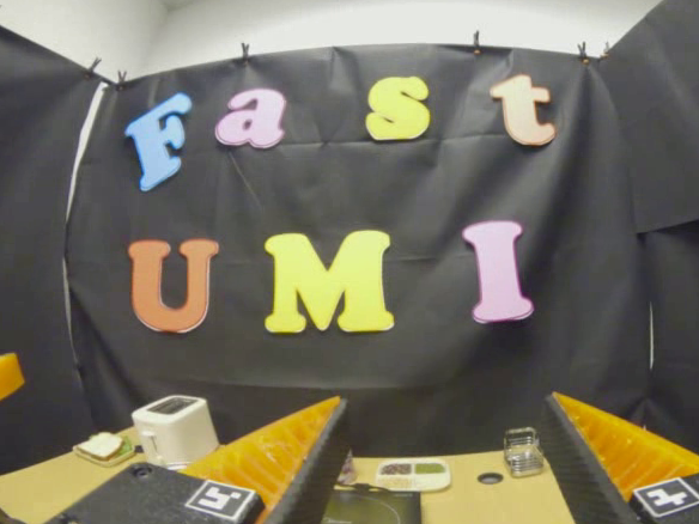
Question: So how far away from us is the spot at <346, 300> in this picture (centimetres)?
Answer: Close to 106.9 centimetres.

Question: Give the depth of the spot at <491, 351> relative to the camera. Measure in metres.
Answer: Looks like 0.965 metres.

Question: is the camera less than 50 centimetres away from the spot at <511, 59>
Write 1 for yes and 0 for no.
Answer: 0

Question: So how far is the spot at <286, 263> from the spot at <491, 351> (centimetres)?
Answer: 63.2 centimetres or so.

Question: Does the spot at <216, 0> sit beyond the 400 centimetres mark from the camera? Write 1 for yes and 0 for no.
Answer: 0

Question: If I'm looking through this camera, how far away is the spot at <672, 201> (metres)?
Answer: About 0.733 metres.

